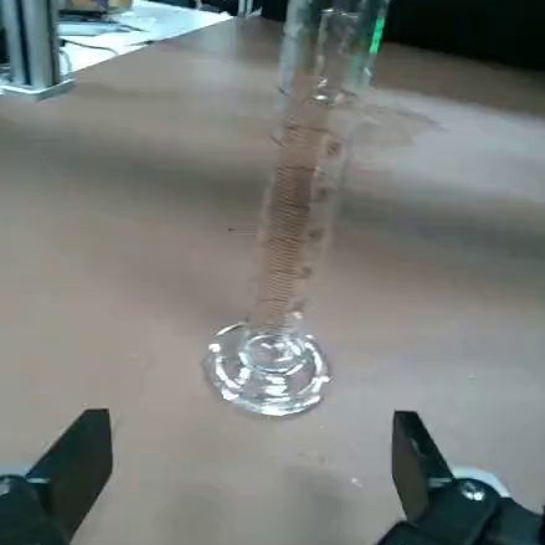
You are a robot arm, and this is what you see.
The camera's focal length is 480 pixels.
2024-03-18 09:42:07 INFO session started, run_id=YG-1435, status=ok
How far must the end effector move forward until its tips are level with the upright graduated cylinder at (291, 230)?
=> 3.7cm.
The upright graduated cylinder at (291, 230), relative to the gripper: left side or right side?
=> Right.
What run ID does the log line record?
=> The log line records the run ID YG-1435.
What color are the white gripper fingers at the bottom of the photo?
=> They're black, not white
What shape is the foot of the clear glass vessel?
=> Round, like a disc
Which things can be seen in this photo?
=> Graduated cylinder, gripper fingers, tabletop, metal post, cable
